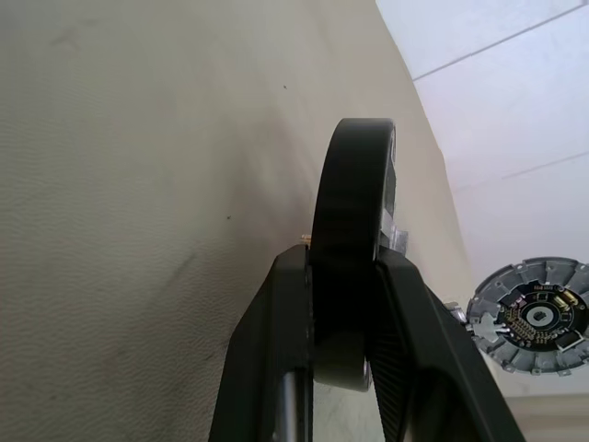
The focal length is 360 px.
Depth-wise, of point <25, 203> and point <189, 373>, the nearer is point <25, 203>.
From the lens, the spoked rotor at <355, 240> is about 3 inches away.
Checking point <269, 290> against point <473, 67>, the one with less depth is point <269, 290>.
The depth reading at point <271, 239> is 5 inches.
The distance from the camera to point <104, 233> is 3 inches.
